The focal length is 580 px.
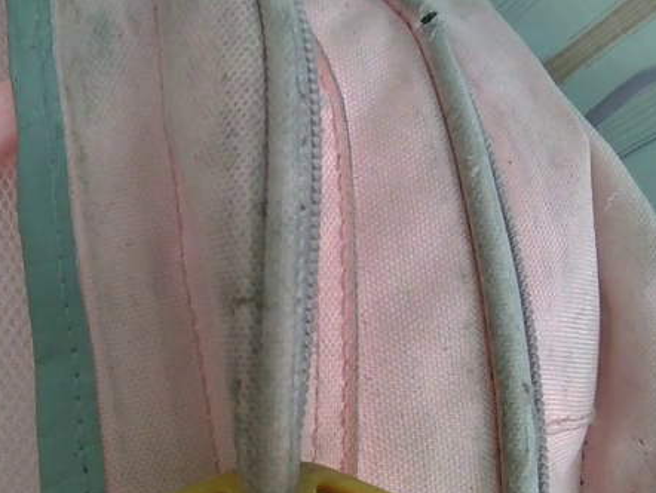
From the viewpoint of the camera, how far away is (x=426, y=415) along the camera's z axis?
0.333ft

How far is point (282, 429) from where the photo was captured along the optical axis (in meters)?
0.070

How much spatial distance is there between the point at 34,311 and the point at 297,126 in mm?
56

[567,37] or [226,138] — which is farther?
[567,37]

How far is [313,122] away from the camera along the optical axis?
0.258 ft

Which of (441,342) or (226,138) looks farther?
(441,342)

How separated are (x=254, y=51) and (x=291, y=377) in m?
0.044

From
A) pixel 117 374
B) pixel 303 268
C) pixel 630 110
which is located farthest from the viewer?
pixel 630 110

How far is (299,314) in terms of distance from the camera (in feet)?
0.238

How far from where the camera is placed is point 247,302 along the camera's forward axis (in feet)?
0.237

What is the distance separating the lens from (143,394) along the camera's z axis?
94 millimetres

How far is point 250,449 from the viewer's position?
0.070m

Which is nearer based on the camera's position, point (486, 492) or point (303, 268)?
point (303, 268)

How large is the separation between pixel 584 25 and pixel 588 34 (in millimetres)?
10

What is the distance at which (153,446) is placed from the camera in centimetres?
9.3

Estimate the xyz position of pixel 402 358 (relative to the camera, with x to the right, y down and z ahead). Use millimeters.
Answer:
(13, 20, 103)

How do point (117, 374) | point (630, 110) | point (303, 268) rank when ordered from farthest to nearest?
point (630, 110), point (117, 374), point (303, 268)

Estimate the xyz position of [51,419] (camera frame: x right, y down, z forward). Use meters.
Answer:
(-0.048, 0.030, 0.094)

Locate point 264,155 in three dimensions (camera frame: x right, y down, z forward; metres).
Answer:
(-0.008, -0.012, 0.076)

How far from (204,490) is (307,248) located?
0.037 m

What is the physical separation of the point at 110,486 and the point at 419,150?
81 mm

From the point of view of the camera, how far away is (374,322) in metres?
0.102

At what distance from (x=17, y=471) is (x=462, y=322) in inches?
3.28
